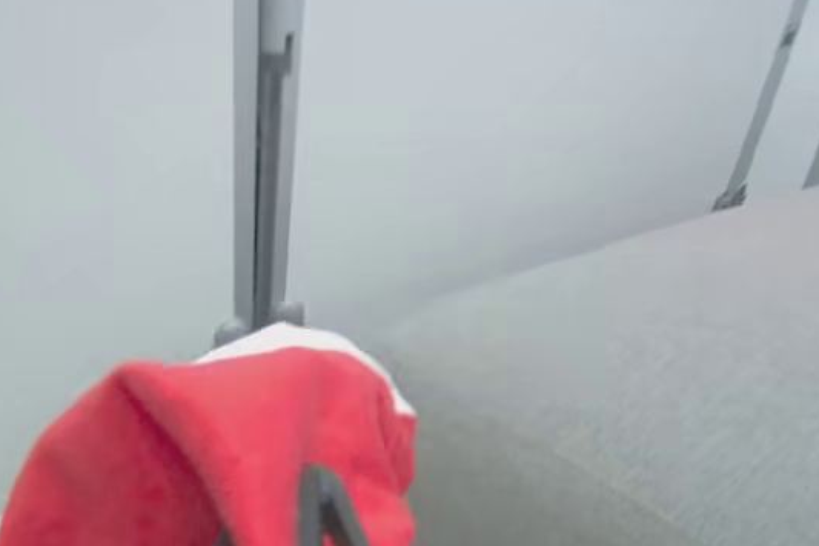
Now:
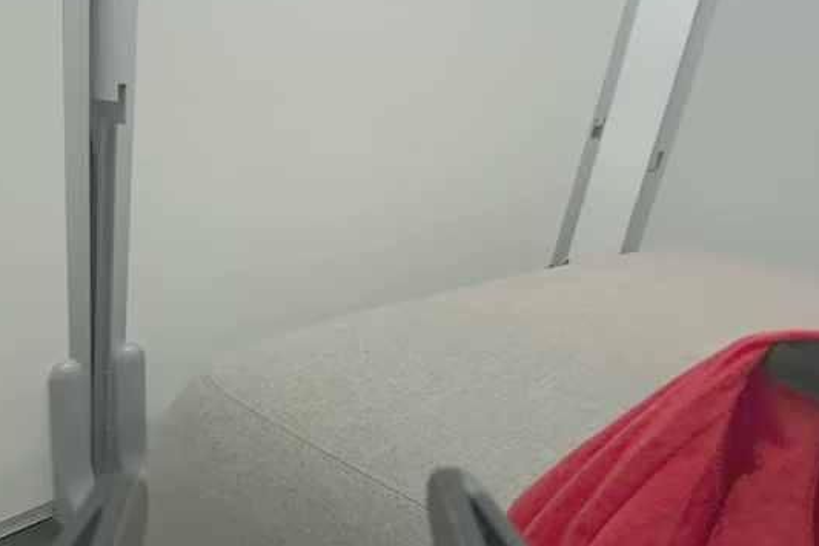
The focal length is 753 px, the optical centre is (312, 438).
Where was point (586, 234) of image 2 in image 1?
[766, 160]
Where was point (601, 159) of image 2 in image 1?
[791, 71]
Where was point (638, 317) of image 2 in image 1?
out of view
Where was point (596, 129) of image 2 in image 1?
[788, 37]
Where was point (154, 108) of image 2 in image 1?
[318, 57]
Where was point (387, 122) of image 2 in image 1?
[557, 49]
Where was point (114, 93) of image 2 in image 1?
[281, 44]
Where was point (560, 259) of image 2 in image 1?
[736, 188]
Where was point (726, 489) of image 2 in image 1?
moved
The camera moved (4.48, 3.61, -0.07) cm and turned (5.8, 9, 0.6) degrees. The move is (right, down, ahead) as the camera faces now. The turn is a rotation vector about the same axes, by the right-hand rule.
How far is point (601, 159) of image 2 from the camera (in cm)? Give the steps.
In image 1: (791, 71)
Lens distortion: too large to triangulate
Estimated depth: about 141.7 cm
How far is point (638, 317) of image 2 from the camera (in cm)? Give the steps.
In image 1: out of view, so can't triangulate
Estimated depth: about 67.0 cm
